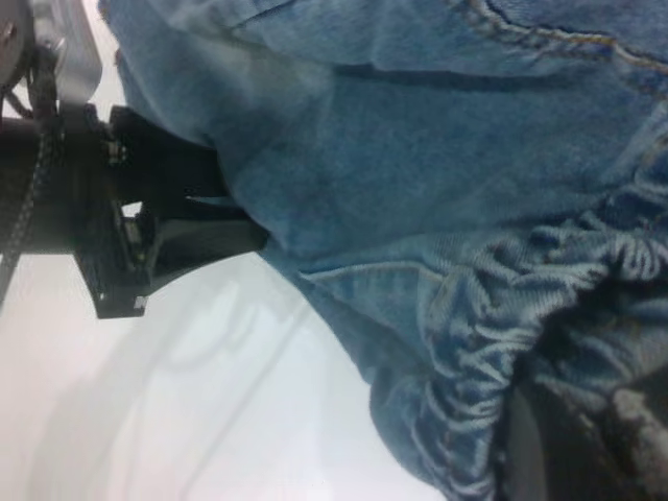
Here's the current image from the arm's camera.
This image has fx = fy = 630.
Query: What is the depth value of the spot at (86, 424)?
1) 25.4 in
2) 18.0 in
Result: 2
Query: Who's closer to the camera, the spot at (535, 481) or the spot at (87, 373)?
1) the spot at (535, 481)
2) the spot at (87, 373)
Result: 1
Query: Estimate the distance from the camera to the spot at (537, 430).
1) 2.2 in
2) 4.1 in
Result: 2
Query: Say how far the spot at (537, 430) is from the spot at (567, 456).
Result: 0.3 in.
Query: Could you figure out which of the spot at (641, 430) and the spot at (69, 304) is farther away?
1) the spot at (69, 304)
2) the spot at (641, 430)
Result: 1
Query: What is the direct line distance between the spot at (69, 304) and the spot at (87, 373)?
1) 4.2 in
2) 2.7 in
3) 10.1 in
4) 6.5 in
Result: 2
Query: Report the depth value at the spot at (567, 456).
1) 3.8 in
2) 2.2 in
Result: 1
